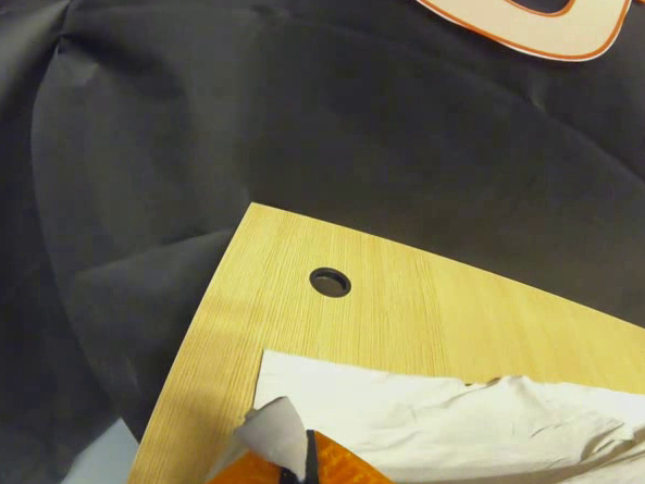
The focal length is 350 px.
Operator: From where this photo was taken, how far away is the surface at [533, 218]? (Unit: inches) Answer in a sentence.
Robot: The surface at [533, 218] appears at a camera distance of 19.8 in.
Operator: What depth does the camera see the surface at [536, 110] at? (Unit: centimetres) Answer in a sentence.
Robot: From the lens, the surface at [536, 110] is about 38.6 cm away.
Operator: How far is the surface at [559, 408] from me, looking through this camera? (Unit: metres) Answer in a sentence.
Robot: The z-distance from the camera to the surface at [559, 408] is 0.362 m.
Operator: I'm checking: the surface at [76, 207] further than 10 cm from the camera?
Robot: Yep.
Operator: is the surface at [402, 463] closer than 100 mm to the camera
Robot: Nope.
